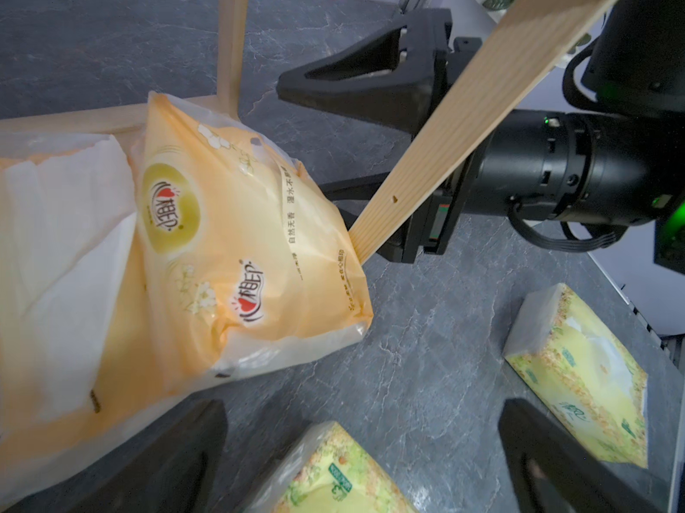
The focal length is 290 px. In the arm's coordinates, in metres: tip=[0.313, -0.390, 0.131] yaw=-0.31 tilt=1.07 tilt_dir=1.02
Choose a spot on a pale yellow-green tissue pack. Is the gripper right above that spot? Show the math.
Pale yellow-green tissue pack: at (566, 354)
Spot straight below the gripper: (284, 427)
Error right in the image: about 0.224 m
Error up in the image: about 0.053 m
Image right, in the arm's axes = (cos(yaw), sin(yaw)) = (cos(-0.31), sin(-0.31)) = (0.952, -0.305)
Image up, in the arm's axes = (-sin(yaw), cos(yaw)) = (0.305, 0.952)
Move = error right * image right + error up * image up = 0.224 * (0.952, -0.305) + 0.053 * (0.305, 0.952) = (0.229, -0.018) m
Target = tip + move = (0.313, -0.390) + (0.229, -0.018) = (0.542, -0.408) m
Length of the move = sqrt(0.229^2 + (-0.018)^2) = 0.230 m
Lined up (within 0.02 m)? 0.230 >= 0.02, so no
